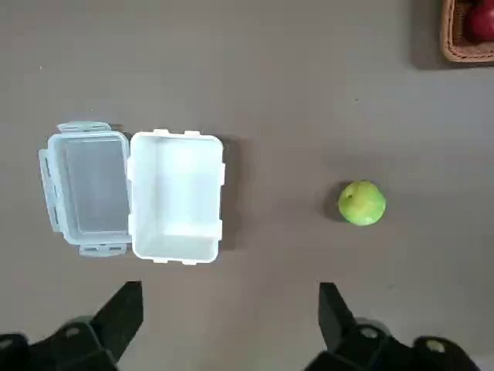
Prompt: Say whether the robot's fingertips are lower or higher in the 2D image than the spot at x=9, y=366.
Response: higher

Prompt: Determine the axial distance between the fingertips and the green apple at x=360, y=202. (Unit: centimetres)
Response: 39.5

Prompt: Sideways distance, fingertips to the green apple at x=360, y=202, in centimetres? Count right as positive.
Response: 20.7

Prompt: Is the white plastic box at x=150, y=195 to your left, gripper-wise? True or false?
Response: true

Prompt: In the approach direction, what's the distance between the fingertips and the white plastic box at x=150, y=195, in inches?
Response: 16.1

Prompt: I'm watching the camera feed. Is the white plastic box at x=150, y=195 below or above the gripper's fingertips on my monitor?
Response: above

